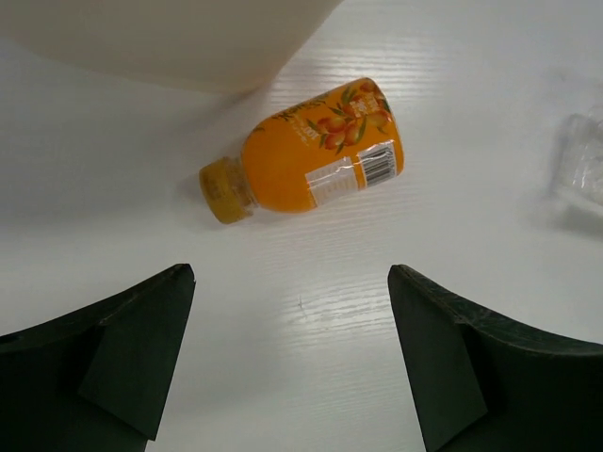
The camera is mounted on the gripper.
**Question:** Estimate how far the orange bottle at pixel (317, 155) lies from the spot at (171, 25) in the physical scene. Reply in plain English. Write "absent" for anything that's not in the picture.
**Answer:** The orange bottle at pixel (317, 155) lies at a distance from the spot at (171, 25) of about 121 millimetres.

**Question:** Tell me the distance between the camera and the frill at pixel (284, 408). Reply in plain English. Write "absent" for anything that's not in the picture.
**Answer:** absent

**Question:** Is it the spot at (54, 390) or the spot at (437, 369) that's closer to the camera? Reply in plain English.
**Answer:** Depth-wise, of the spot at (54, 390) and the spot at (437, 369), the nearer is the spot at (54, 390).

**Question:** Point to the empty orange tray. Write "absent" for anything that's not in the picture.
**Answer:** absent

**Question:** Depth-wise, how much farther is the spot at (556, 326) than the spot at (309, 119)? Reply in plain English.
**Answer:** The depth of the spot at (556, 326) minus the depth of the spot at (309, 119) comes out to 139 millimetres.

